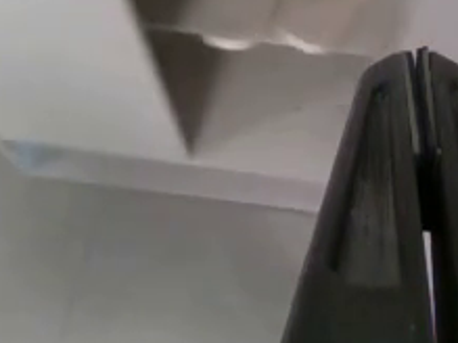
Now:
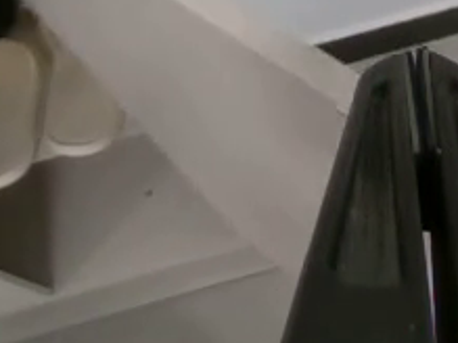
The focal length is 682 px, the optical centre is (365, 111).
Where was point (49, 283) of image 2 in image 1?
[191, 148]
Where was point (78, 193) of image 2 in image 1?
[240, 79]
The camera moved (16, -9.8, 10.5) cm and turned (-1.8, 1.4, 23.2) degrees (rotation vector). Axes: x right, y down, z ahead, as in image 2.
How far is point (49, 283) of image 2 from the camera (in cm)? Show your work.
In image 1: (191, 148)
Lens distortion: small
With the camera's turn undone = (191, 148) rotated by (1.8, -1.4, -23.2) degrees = (199, 196)
Shift in x = 199 − 49 = 150 px
Pixels from centre = 199 − 365 = -166 px
Depth = (focal length × move right − pixels from centre × move ahead) ÷ shift = (682 × 16 − (-166) × 10.5) ÷ 150 = (10912 − (-1743)) ÷ 150 = 12655 ÷ 150 = 84.4 cm
